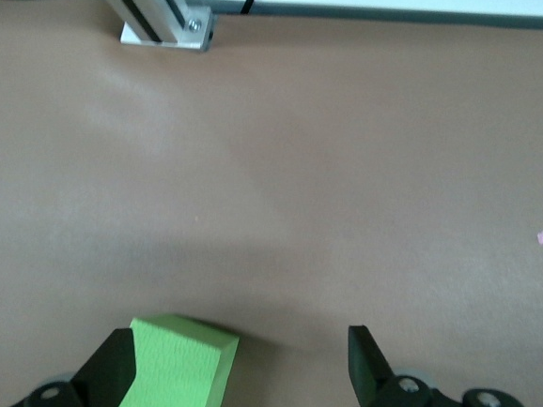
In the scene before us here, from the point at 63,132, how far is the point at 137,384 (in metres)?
0.230

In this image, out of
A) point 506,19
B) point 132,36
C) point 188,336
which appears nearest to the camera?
point 188,336

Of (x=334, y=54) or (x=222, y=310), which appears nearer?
(x=222, y=310)

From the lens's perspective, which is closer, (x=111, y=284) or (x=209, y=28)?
(x=111, y=284)

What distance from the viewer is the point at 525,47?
279mm

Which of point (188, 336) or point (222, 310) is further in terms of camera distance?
point (222, 310)

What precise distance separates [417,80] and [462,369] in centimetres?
21.5

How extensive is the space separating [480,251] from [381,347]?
0.319 ft

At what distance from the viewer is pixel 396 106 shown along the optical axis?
0.285 m

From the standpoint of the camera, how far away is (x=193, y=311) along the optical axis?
0.913 feet

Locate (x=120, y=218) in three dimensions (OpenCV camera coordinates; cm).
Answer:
(-12.6, 1.3, 30.0)

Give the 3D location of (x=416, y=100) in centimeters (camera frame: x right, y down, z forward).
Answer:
(11.3, -8.1, 28.4)

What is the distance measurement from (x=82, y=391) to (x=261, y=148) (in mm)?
216

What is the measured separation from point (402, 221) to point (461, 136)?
8.0cm

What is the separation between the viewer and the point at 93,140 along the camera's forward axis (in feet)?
1.041

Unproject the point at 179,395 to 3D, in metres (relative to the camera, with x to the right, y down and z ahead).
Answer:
(-0.054, 0.112, 0.211)

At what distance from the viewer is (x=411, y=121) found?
0.923 feet

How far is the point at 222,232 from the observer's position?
287 mm

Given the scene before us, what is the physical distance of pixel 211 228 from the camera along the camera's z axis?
0.945ft

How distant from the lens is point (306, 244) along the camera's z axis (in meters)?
0.276

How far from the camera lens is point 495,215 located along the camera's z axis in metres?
0.261

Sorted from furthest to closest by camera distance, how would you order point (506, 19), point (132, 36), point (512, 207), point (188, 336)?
point (132, 36) → point (506, 19) → point (512, 207) → point (188, 336)

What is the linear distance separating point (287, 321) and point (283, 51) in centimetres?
22.0
